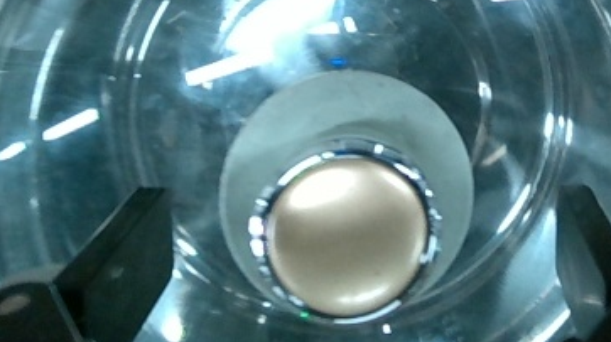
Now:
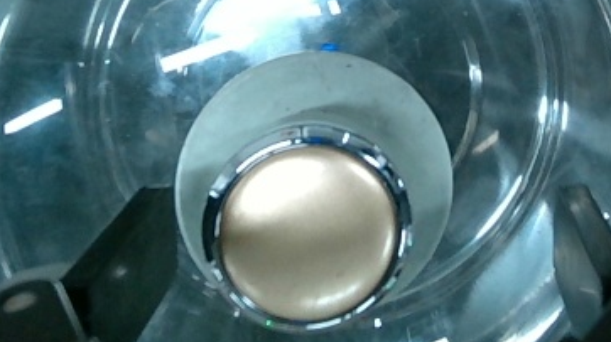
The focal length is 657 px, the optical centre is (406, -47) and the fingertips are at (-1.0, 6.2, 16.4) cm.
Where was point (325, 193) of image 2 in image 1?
[363, 200]
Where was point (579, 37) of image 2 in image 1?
[586, 60]
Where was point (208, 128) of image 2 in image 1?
[252, 141]
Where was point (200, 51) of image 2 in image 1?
[224, 66]
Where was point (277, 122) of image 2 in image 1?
[316, 135]
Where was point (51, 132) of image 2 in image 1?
[89, 139]
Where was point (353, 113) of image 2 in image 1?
[384, 127]
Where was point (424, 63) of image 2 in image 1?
[439, 80]
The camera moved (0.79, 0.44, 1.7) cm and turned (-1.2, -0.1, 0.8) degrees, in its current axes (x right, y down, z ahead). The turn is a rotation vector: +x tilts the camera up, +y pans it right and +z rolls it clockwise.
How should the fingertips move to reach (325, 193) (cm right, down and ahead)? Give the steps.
Same point in image 1: (363, 200)
Lens distortion: small
Without the rotation = (363, 200) rotated by (1.2, 0.1, -0.8) degrees = (368, 185)
Parallax in x = 368 - 325 = 43 px
Pixels from centre = 368 - 406 = -38 px
Depth = (focal length × move right - pixels from centre × move ahead) / parallax = (657 × 0.79 - (-38) × 1.7) / 43 = (519.03 - (-64.6)) / 43 = 583.63 / 43 = 13.6 cm
Right of the camera = (x - centre x) × depth / focal length = (325 - 406) × 13.6 / 657 = -1.7 cm
Down from the camera = (y - centre y) × depth / focal length = (193 - (-47)) × 13.6 / 657 = 5.0 cm
Offset = (right, down, depth) - fingertips = (-1.7, 5.0, 13.6) - (-1.0, 6.2, 16.4) = (-0.7, -1.2, -2.8) cm
Between the fingers? maybe
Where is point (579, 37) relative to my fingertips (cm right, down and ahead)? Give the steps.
Same point in image 1: (586, 60)
Lens distortion: small
Without the rotation = (586, 60) rotated by (1.2, 0.1, -0.8) degrees = (588, 43)
Parallax in x = 588 - 579 = 9 px, too small to triangulate
Estimated depth ≈ 21.8 cm
Right of the camera = (x - centre x) × depth / focal length = (579 - 406) × 21.8 / 657 = 5.7 cm
Down from the camera = (y - centre y) × depth / focal length = (37 - (-47)) × 21.8 / 657 = 2.8 cm
Offset = (right, down, depth) - fingertips = (5.7, 2.8, 21.8) - (-1.0, 6.2, 16.4) = (6.7, -3.4, 5.4) cm
Between the fingers? no
